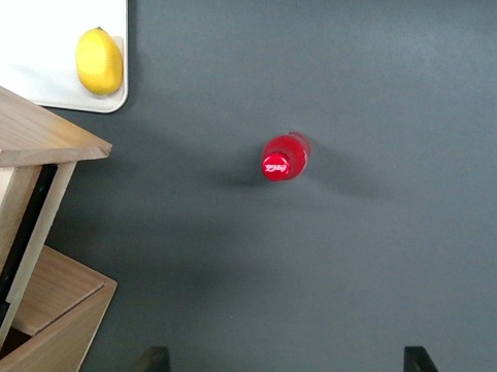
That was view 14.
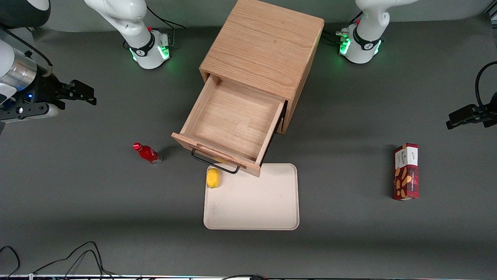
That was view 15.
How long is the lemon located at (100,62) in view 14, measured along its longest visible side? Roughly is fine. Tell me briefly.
85 millimeters, roughly.
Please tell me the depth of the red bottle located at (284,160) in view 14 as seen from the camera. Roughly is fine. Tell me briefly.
It's 390 millimeters away.
